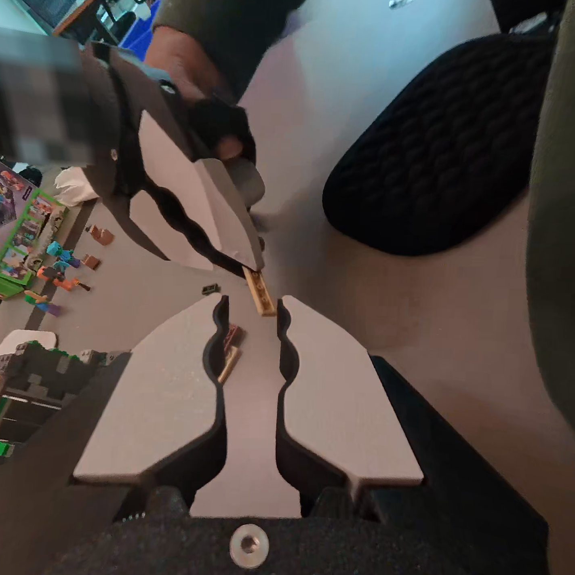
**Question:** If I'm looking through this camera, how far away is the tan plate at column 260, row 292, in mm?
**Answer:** ~158 millimeters

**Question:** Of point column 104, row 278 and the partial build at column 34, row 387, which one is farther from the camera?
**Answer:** point column 104, row 278

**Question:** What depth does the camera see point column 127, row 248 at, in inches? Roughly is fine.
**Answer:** ~17 inches

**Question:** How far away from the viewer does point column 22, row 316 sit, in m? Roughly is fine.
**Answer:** ~0.47 meters

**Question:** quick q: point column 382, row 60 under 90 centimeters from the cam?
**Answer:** yep

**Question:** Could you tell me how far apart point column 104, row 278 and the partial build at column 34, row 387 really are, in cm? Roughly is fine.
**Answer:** ~18 centimeters

